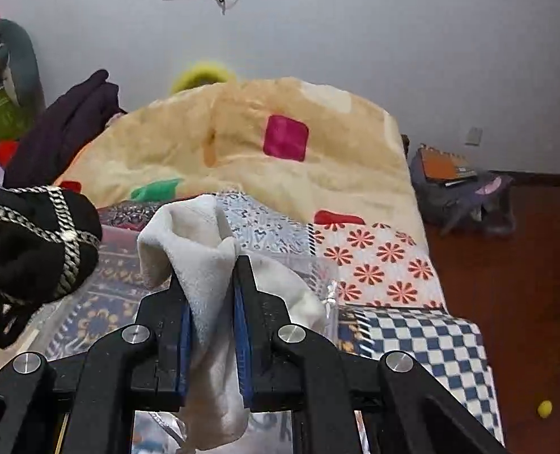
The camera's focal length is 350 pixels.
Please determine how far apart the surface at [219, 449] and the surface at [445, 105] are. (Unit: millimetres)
1624 mm
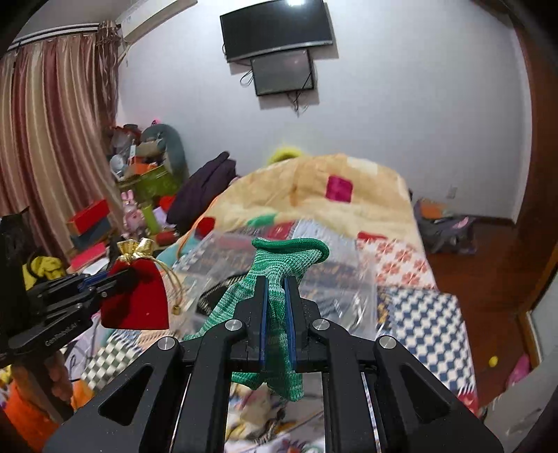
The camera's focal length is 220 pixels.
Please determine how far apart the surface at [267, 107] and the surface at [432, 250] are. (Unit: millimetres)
1468 mm
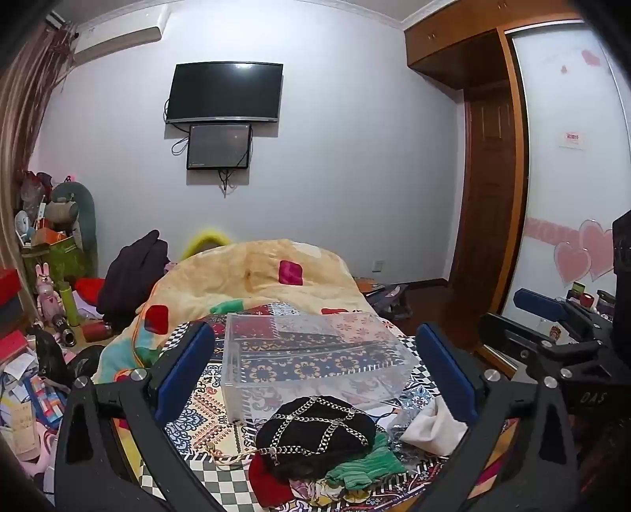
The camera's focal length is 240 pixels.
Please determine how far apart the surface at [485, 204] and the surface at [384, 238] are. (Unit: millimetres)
1009 mm
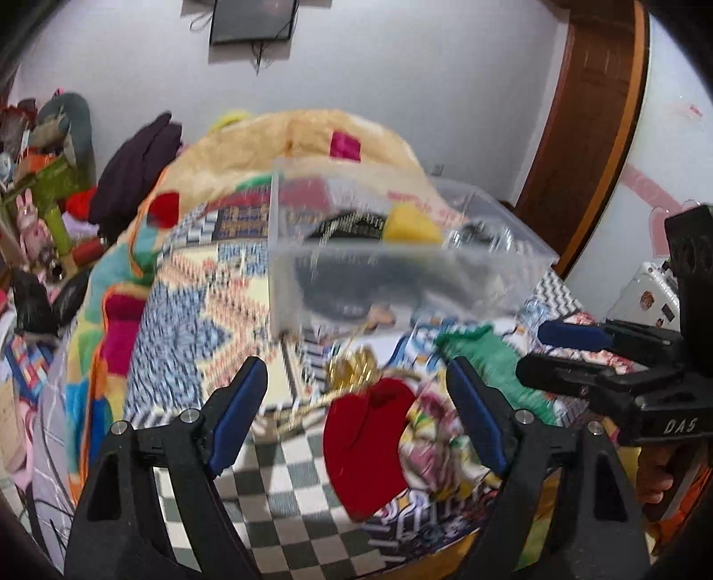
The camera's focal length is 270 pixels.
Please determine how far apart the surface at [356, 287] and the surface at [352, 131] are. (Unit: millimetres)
646 mm
